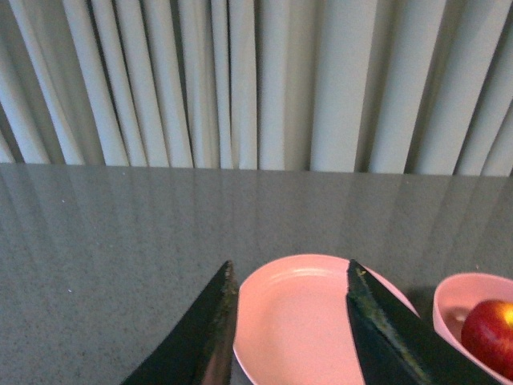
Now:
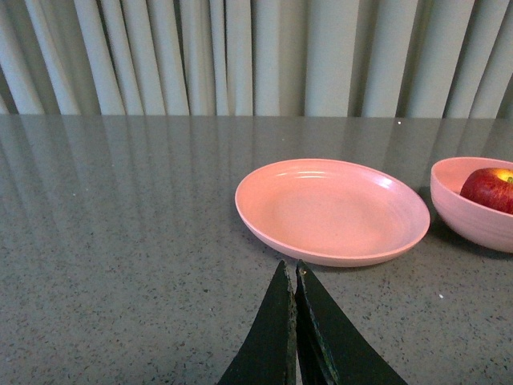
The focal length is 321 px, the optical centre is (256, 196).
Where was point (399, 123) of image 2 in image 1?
[407, 182]
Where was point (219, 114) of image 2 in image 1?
[223, 167]
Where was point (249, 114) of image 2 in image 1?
[254, 167]
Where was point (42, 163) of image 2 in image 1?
[41, 238]
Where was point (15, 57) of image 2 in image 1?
[21, 109]
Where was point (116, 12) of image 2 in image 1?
[120, 70]
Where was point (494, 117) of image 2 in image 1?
[507, 175]
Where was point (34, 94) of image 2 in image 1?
[39, 142]
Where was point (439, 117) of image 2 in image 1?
[450, 174]
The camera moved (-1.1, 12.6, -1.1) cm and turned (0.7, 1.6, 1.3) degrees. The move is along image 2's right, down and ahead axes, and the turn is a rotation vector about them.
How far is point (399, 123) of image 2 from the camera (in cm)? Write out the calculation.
Same point in image 1: (407, 182)
Lens distortion: small
Corrected for the turn = (407, 182) rotated by (-0.7, -1.6, -1.3) degrees = (396, 183)
Parallax in y = 183 − 123 = 60 px
Pixels from centre = 183 − 196 = -13 px
Depth = (focal length × move down − pixels from centre × move ahead) / parallax = (321 × 12.6 − (-13) × (-1.1)) / 60 = (4044.6 − 14.3) / 60 = 4030.3 / 60 = 67.2 cm
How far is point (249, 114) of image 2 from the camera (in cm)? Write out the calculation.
Same point in image 1: (254, 167)
Lens distortion: small
Corrected for the turn = (254, 167) rotated by (-0.7, -1.6, -1.3) degrees = (244, 171)
Parallax in y = 171 − 114 = 57 px
Pixels from centre = 171 − 196 = -25 px
Depth = (focal length × move down − pixels from centre × move ahead) / parallax = (321 × 12.6 − (-25) × (-1.1)) / 57 = (4044.6 − 27.5) / 57 = 4017.1 / 57 = 70.5 cm
